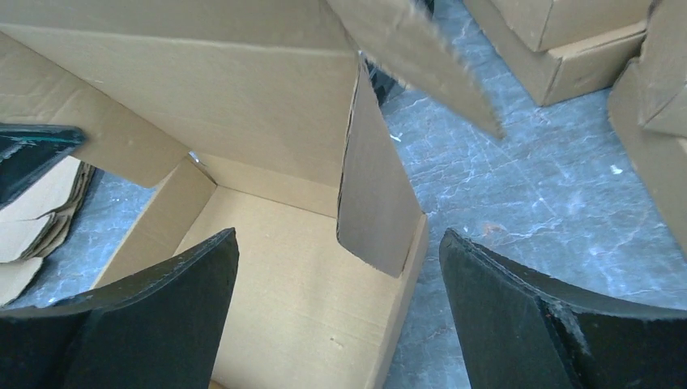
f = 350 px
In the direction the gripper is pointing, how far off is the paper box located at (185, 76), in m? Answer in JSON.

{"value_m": 0.082}

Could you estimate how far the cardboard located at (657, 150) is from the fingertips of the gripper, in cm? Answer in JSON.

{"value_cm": 29.5}

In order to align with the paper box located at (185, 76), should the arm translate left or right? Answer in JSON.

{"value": "left"}

